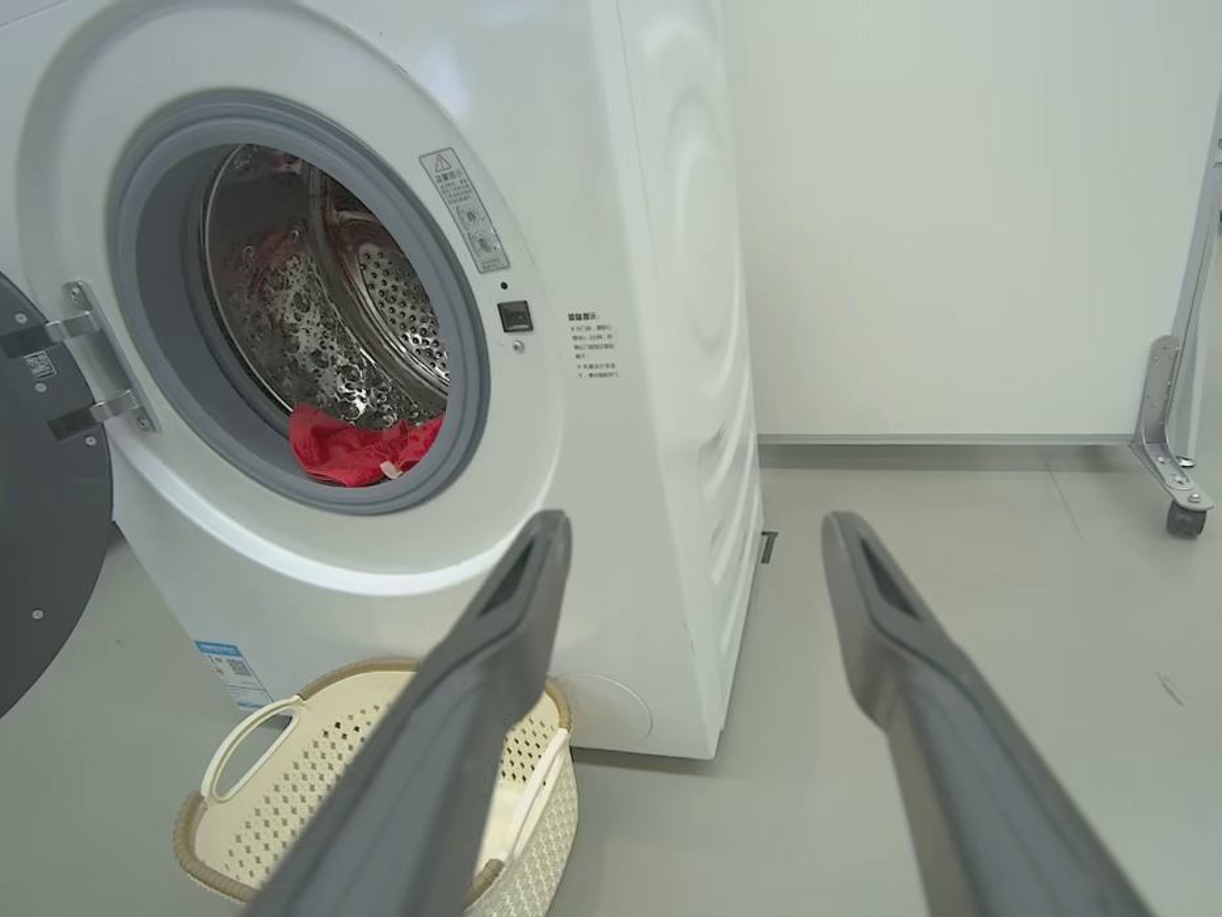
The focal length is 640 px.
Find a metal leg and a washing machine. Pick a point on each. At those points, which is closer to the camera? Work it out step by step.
Metal leg: at (1187, 516), depth ≈ 80.7 cm
Washing machine: at (435, 260), depth ≈ 42.9 cm
Compare the depths: 42.9 < 80.7
Closer to the camera: washing machine
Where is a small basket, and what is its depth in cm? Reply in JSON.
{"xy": [243, 821], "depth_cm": 52.0}
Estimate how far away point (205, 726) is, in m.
0.774
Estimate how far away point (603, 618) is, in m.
0.544
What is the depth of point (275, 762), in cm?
56.2
